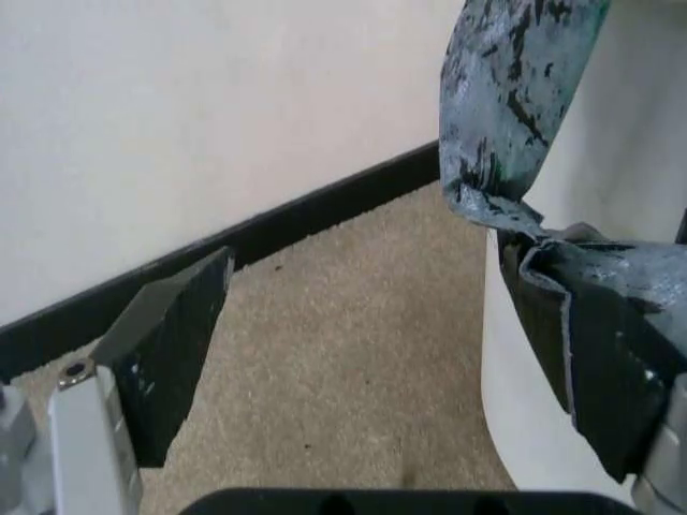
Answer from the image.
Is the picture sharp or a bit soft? A bit soft and grainy
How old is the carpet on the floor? I can't tell the carpet's age from a photo.
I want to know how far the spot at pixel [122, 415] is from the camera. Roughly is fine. 7 cm.
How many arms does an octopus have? Eight arms
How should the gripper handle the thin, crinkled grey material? Pinch it firmly but move slowly, so that it doesn't tear or slip out.
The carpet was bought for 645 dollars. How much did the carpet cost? The carpet cost 645 dollars.
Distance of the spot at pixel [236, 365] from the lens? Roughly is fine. 39 cm.
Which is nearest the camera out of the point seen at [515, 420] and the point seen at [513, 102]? The point seen at [513, 102].
